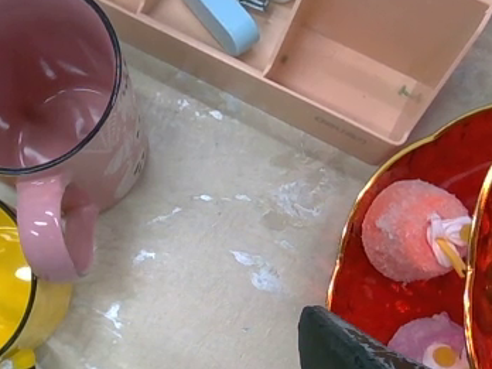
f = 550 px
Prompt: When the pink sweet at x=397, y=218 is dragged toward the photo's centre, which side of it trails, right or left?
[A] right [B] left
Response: A

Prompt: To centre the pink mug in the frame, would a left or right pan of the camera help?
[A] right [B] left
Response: B

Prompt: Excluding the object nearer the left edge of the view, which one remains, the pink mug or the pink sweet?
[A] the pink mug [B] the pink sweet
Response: B

